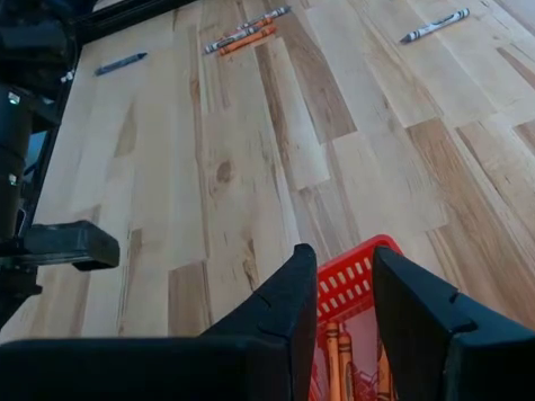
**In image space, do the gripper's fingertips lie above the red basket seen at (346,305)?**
Yes.

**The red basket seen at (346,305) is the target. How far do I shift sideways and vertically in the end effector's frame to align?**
Right: 13 millimetres / down: 118 millimetres.

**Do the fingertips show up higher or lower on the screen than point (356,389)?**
Higher.

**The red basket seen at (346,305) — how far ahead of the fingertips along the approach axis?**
135 millimetres.

